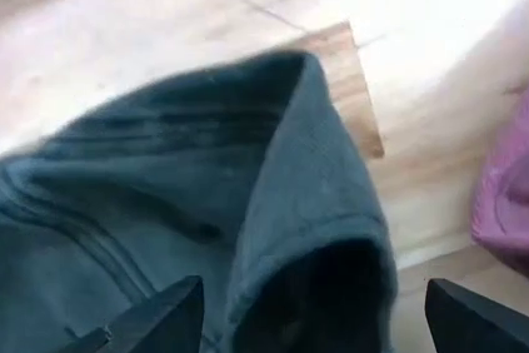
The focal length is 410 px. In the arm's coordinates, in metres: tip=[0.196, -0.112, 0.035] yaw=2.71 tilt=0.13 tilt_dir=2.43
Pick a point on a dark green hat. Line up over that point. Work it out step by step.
Dark green hat: pixel (135, 238)
Spot straight below the gripper: (312, 267)
Error right in the picture ≈ -0.057 m
Error up in the picture ≈ 0.006 m
Picture right, in the arm's axes = (cos(yaw), sin(yaw)) = (cos(2.71), sin(2.71)) = (-0.908, 0.418)
Picture up, in the arm's axes = (-sin(yaw), cos(yaw)) = (-0.418, -0.908)
Move = error right · picture right + error up · picture up = -0.057 · (-0.908, 0.418) + 0.006 · (-0.418, -0.908) = (0.049, -0.029) m
Target = tip + move = (0.196, -0.112) + (0.049, -0.029) = (0.245, -0.141) m
Distance to move = √(0.049² + (-0.029)²) = 0.057 m
Lined up to begin with (within 0.02 m)? 0.057 ≥ 0.02, so no
